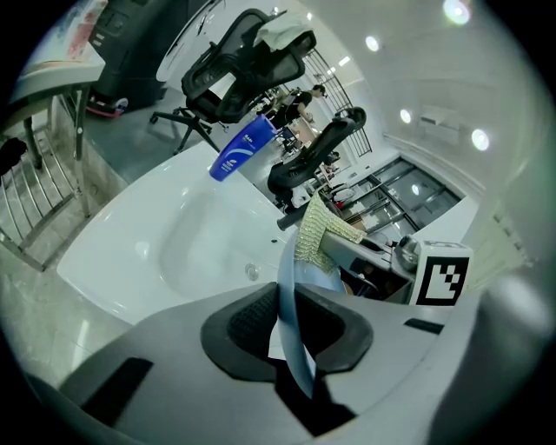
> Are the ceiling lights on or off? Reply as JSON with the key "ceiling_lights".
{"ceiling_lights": "on"}
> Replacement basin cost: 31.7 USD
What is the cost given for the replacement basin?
The replacement basin costs 31.7 USD.
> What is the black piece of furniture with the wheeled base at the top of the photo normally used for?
It is an office chair, normally used for sitting on at a desk.
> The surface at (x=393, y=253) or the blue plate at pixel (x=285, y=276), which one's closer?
The blue plate at pixel (x=285, y=276).
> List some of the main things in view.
White basin, blue container, office chairs, checked cloth, black-and-white marker, ceiling lights
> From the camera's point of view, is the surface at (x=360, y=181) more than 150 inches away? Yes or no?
Yes.
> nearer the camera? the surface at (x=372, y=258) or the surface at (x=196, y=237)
The surface at (x=372, y=258).
